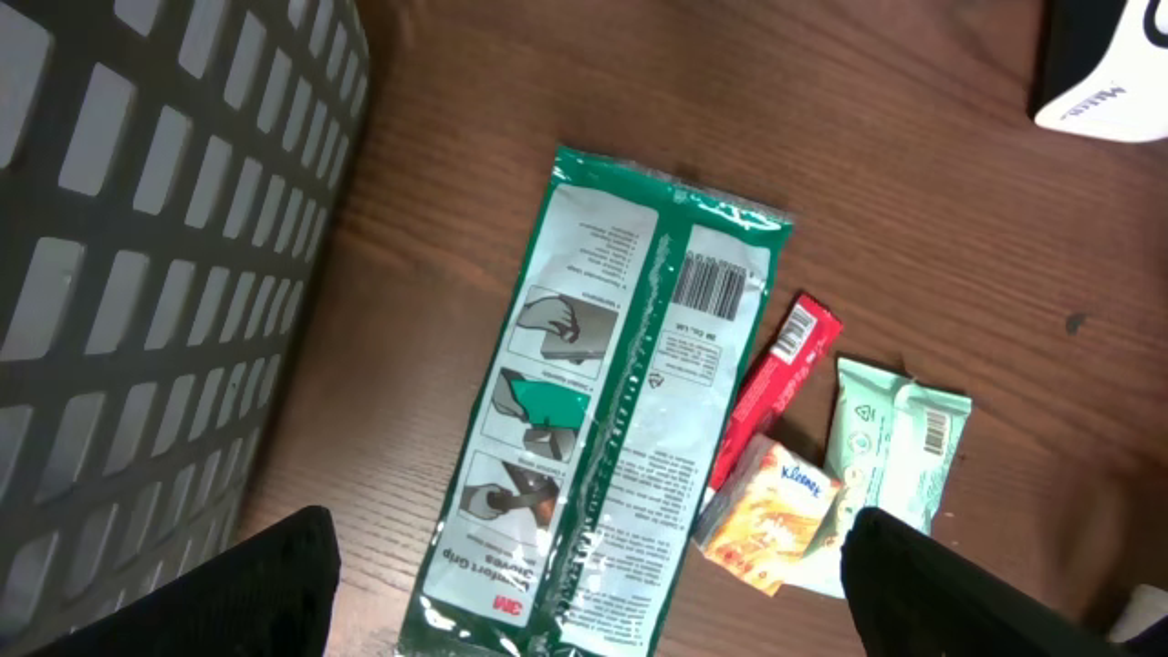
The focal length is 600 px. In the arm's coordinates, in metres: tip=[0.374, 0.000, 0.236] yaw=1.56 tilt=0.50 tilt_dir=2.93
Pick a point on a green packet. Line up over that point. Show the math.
Green packet: pixel (550, 572)
Going straight down, the gripper lands at: (541, 405)
Gap right in the picture ≈ 0.005 m
Gap up in the picture ≈ -0.090 m
Picture right, in the arm's axes = (cos(yaw), sin(yaw)) = (cos(1.56), sin(1.56)) = (0.011, 1.000)
Picture up, in the arm's axes = (-sin(yaw), cos(yaw)) = (-1.000, 0.011)
Move = gap right * picture right + gap up * picture up = 0.005 * (0.011, 1.000) + (-0.090) * (-1.000, 0.011) = (0.090, 0.004) m
Goal = tip + move = (0.374, 0.000) + (0.090, 0.004) = (0.464, 0.004) m
Distance to move = sqrt(0.090^2 + 0.004^2) = 0.090 m
Lined up before moving (within 0.02 m)? 0.090 >= 0.02, so no
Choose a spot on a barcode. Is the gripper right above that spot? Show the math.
Barcode: pixel (712, 281)
Going straight down, the gripper lands at: (541, 405)
Gap right in the picture ≈ 0.092 m
Gap up in the picture ≈ 0.068 m
Picture right, in the arm's axes = (cos(yaw), sin(yaw)) = (cos(1.56), sin(1.56)) = (0.011, 1.000)
Picture up, in the arm's axes = (-sin(yaw), cos(yaw)) = (-1.000, 0.011)
Move = gap right * picture right + gap up * picture up = 0.092 * (0.011, 1.000) + 0.068 * (-1.000, 0.011) = (-0.067, 0.093) m
Goal = tip + move = (0.374, 0.000) + (-0.067, 0.093) = (0.307, 0.093) m
Distance to move = sqrt((-0.067)^2 + 0.093^2) = 0.115 m
Lined up (within 0.02 m)? 0.115 >= 0.02, so no
